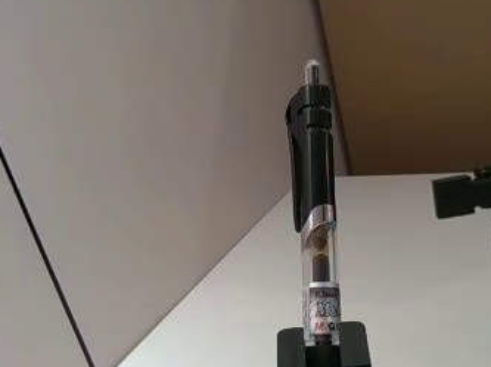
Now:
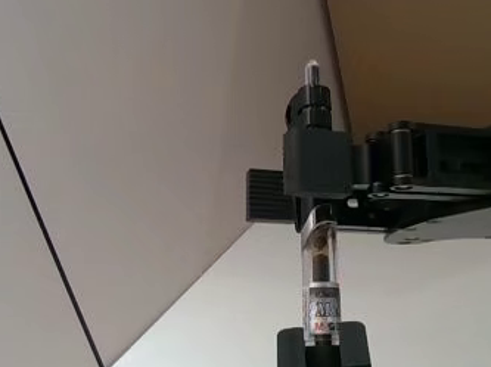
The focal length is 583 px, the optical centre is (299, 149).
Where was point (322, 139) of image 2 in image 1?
moved
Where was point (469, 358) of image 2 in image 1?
[471, 362]
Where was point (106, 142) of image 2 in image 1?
[100, 147]
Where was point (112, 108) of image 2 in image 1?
[106, 113]
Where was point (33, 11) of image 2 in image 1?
[23, 15]
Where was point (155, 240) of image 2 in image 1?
[151, 247]
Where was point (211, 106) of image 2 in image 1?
[207, 111]
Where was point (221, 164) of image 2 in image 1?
[218, 169]
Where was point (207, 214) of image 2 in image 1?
[203, 220]
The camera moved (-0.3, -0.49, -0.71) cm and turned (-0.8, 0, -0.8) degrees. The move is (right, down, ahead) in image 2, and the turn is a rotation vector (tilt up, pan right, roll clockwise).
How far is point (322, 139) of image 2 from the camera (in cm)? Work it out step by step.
In image 1: it moved, so can't triangulate
Depth by eye ≈ 16.3 cm
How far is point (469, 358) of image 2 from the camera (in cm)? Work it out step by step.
In image 1: (471, 362)
Lens distortion: small
With the camera's turn undone = (471, 362) rotated by (0.8, 0, 0.8) degrees = (467, 355)
Shift in y = 355 - 358 = -3 px, too small to triangulate
Depth by eye ≈ 43.4 cm
